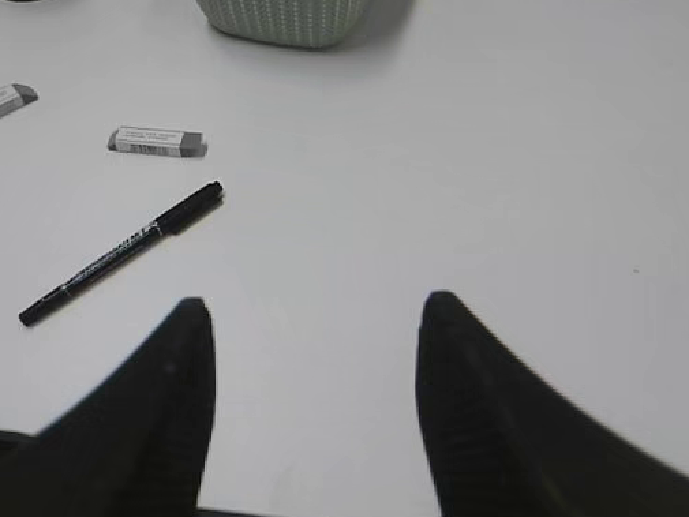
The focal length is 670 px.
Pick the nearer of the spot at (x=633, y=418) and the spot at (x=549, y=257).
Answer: The spot at (x=633, y=418), it seems.
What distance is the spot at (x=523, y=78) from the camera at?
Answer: Roughly 19.1 inches.
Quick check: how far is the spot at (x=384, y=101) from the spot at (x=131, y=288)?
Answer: The distance is about 8.5 inches.
